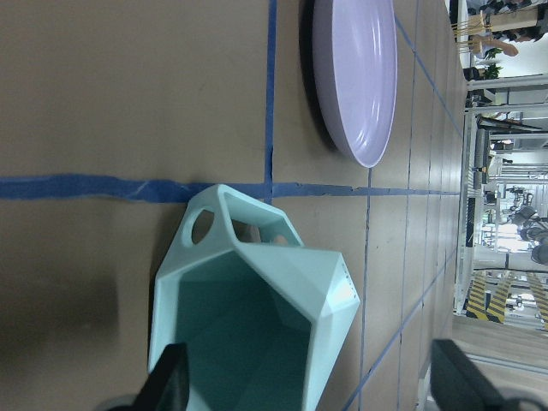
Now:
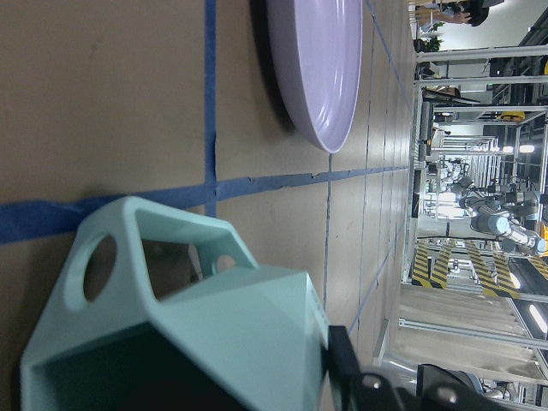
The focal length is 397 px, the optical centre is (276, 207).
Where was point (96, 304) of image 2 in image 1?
[201, 243]
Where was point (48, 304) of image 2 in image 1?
[171, 243]
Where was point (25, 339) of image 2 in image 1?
[158, 263]
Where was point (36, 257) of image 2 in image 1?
[166, 214]
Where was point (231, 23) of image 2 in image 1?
[286, 68]
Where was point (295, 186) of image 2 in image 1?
[336, 195]
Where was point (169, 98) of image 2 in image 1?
[243, 121]
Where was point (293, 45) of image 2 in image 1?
[332, 82]
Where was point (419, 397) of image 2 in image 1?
on the gripper
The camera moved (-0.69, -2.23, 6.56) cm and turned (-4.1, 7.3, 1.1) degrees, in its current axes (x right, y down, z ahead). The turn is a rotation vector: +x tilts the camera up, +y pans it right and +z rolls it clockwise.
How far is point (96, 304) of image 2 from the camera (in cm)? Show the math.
In image 1: (201, 243)
Lens distortion: small
Without the rotation = (201, 243) rotated by (4.1, -7.3, -1.1) degrees = (148, 217)
Shift in y = 217 − 304 = -87 px
Pixels from centre = 217 − 207 = 10 px
Depth = (focal length × move down − pixels from centre × move ahead) ÷ shift = (397 × (-2.23) − 10 × 6.56) ÷ (-87) = (-885.31 − 65.6) ÷ (-87) = -950.91 ÷ (-87) = 10.9 cm
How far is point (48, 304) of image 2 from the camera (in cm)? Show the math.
In image 1: (171, 243)
Lens distortion: small
Without the rotation = (171, 243) rotated by (4.1, -7.3, -1.1) degrees = (116, 218)
Shift in y = 218 − 304 = -86 px
Pixels from centre = 218 − 207 = 11 px
Depth = (focal length × move down − pixels from centre × move ahead) ÷ shift = (397 × (-2.23) − 11 × 6.56) ÷ (-86) = (-885.31 − 72.16) ÷ (-86) = -957.47 ÷ (-86) = 11.1 cm
